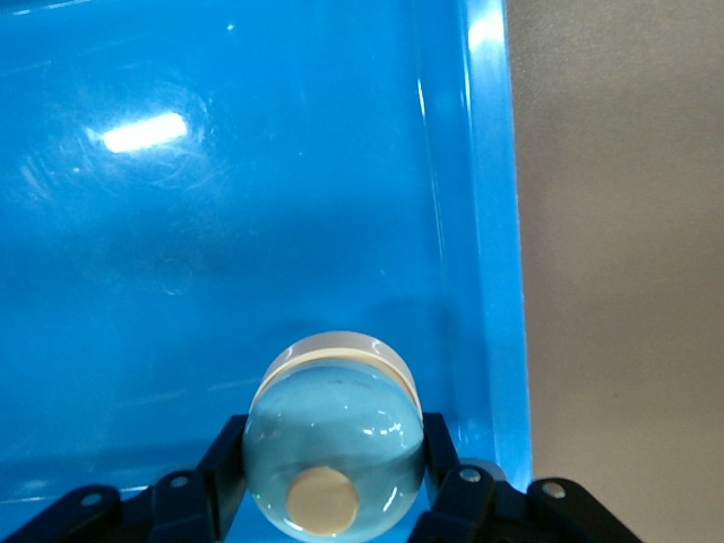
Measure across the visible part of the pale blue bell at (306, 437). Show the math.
Actual span ≈ 5.4 cm
Endpoints: (242, 437), (423, 437)
Span in pixels = 423 − 242 = 181 px
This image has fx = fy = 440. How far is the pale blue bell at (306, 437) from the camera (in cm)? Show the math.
Distance = focal length × actual span ÷ span in pixels = 440 × 5.4 ÷ 181 = 13.1 cm
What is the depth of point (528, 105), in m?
0.164
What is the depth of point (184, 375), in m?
0.200
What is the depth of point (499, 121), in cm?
13.6
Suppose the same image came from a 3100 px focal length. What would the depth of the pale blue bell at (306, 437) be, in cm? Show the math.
Distance = focal length × actual span ÷ span in pixels = 3100 × 5.4 ÷ 181 = 92.5 cm
